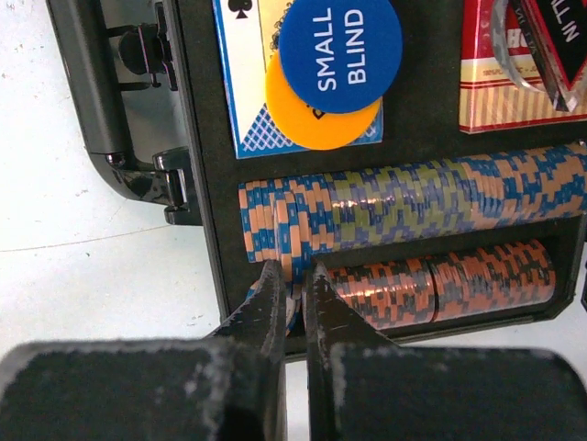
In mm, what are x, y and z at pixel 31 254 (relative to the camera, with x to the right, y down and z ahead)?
(-157, 20, 236)

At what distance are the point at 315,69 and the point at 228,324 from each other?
108mm

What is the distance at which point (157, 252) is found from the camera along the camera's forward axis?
0.246 meters

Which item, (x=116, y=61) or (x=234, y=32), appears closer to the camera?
(x=234, y=32)

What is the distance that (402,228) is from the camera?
0.599 feet

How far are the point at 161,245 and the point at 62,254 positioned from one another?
5.9cm

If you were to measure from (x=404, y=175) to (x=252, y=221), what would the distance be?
0.073 metres

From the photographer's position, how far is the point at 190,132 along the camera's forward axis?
17.1cm

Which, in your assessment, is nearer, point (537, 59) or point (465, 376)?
point (465, 376)

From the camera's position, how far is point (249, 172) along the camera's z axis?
181 mm

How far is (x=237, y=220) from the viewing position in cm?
18.8

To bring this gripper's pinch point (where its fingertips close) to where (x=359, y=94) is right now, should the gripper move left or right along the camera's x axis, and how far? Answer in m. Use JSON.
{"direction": "right", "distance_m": 0.025}

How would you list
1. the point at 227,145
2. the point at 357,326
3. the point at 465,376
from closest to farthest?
1. the point at 465,376
2. the point at 357,326
3. the point at 227,145

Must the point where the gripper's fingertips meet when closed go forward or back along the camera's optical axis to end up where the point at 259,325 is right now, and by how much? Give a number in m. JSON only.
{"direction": "back", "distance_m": 0.066}

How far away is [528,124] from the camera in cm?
18.2

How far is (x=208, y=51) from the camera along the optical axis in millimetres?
162

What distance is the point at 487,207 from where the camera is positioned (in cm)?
18.3

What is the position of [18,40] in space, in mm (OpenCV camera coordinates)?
(-137, -90, 198)

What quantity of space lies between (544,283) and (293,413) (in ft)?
0.640

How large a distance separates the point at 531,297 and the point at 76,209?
0.259 m

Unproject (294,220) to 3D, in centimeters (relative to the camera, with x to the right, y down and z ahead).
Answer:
(0.1, 0.0, 17.5)

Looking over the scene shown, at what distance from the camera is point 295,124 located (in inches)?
6.47

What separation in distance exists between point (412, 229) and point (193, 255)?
137 millimetres

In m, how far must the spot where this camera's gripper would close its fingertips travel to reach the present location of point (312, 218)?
0.033

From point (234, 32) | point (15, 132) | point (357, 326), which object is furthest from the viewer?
point (15, 132)

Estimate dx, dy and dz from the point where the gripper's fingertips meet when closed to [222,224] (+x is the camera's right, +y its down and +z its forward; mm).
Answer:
(-35, -16, 38)

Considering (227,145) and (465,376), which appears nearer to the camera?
(465,376)
